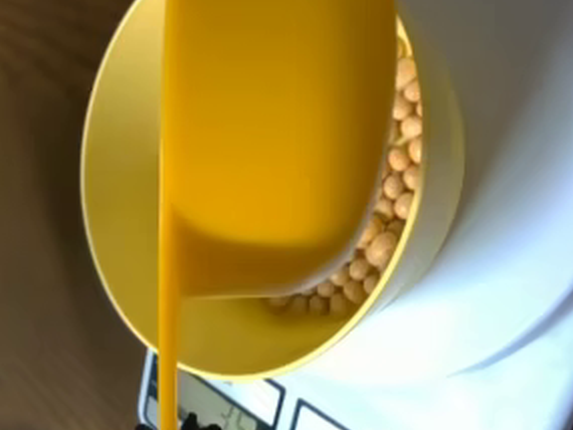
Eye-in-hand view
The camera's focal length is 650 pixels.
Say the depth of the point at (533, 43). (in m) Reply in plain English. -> Close to 0.178m.
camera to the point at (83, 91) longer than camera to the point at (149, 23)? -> Yes.
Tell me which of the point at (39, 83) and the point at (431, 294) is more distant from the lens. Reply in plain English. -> The point at (39, 83).
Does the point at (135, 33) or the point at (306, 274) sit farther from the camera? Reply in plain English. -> the point at (135, 33)
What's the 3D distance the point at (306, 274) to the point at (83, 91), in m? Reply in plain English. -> That's roughly 0.278m.
